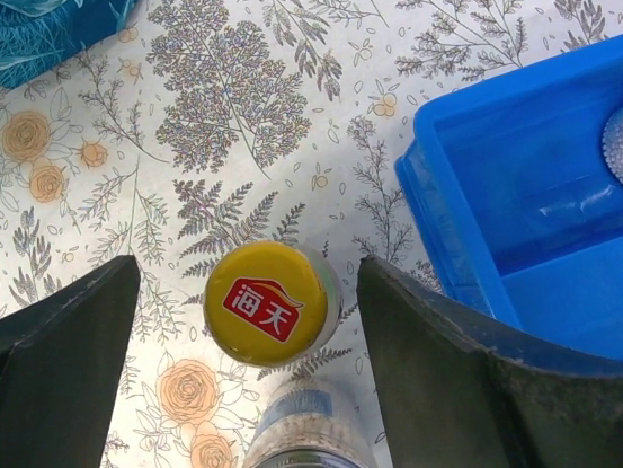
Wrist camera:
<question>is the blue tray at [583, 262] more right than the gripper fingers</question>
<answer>yes</answer>
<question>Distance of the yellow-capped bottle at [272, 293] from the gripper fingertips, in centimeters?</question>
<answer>2.5 centimeters</answer>
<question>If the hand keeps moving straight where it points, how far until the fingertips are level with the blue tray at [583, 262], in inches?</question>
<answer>3.0 inches</answer>
